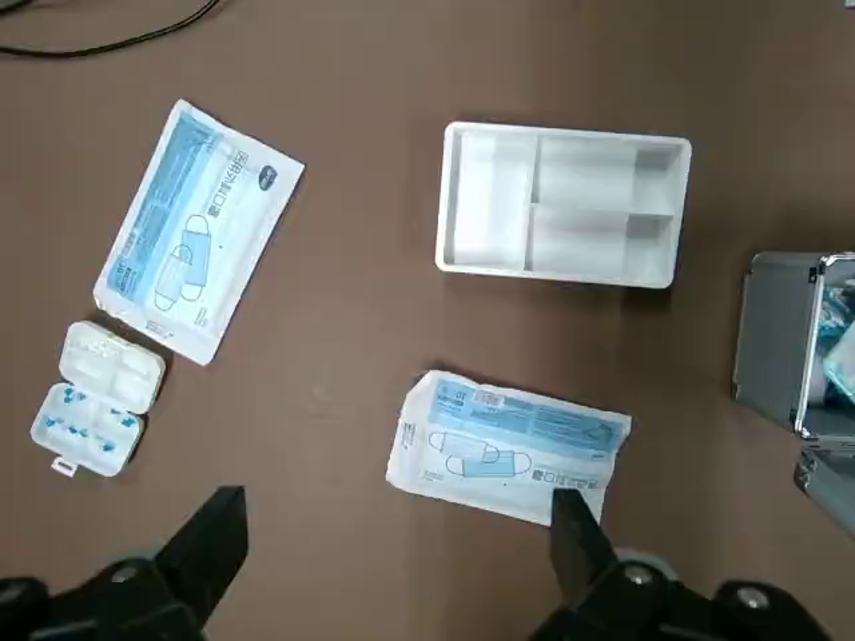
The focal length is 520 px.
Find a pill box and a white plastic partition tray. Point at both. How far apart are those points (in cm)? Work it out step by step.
Pill box: pixel (87, 421), depth: about 59.1 cm
White plastic partition tray: pixel (539, 203), depth: about 53.2 cm
Difference across the image: about 55.8 cm
Depth difference = 59.1 - 53.2 = 5.9 cm
Total distance = sqrt(difference across the image^2 + depth difference^2) = sqrt(55.8^2 + 5.9^2) = 56.1 cm
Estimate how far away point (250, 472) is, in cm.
59.6
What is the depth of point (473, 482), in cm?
57.1
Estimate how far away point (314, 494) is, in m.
0.596
